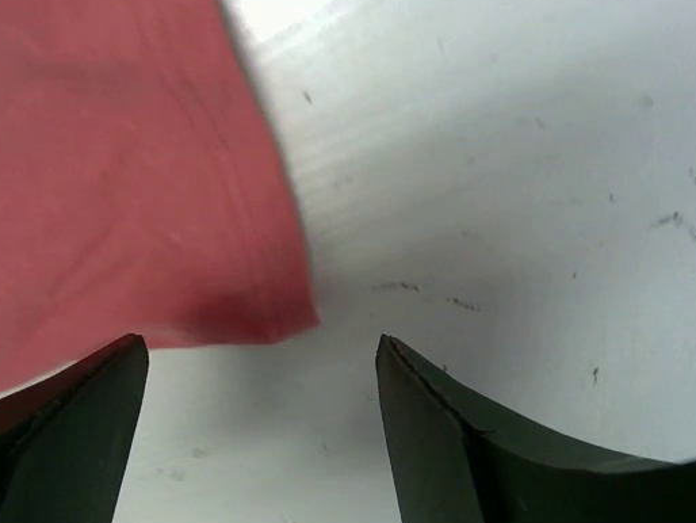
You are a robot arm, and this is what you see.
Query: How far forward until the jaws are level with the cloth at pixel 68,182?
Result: 0.053 m
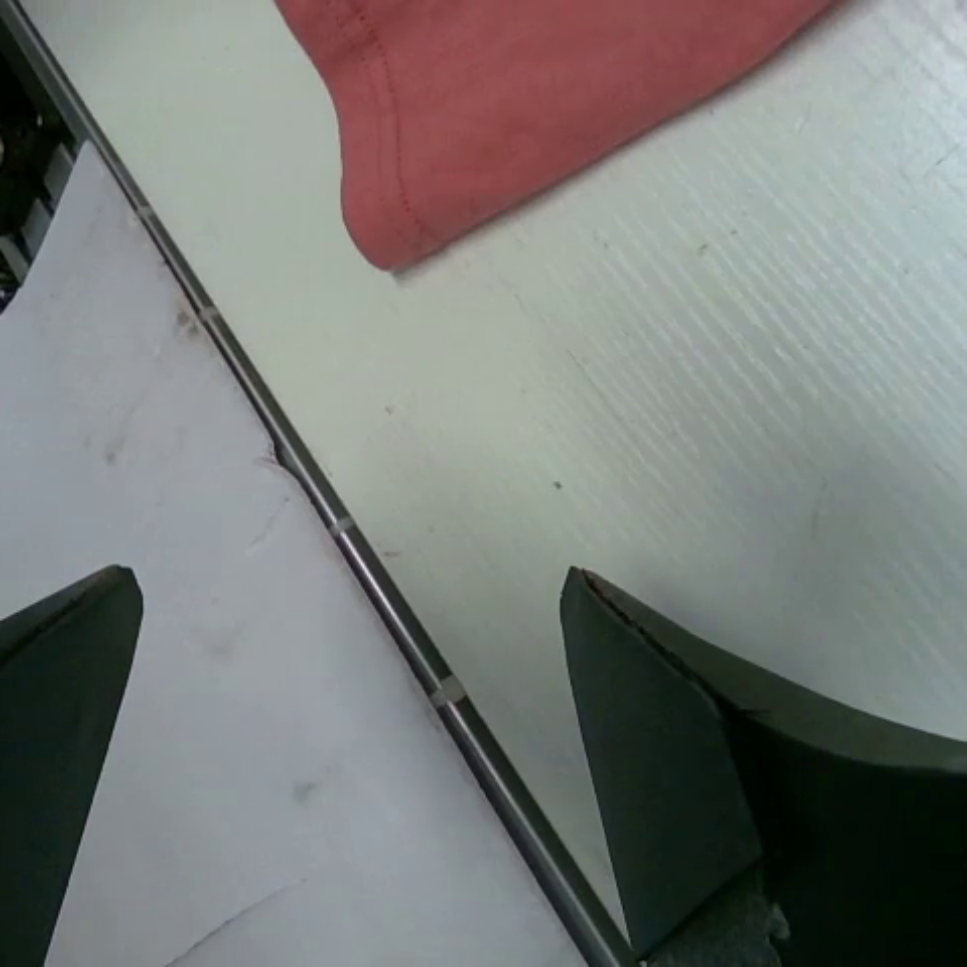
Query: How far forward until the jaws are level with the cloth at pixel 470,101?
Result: 0.132 m
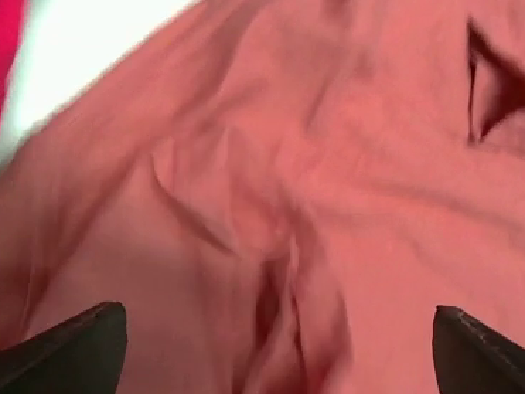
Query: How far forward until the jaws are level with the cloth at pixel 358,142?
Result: 0.125 m
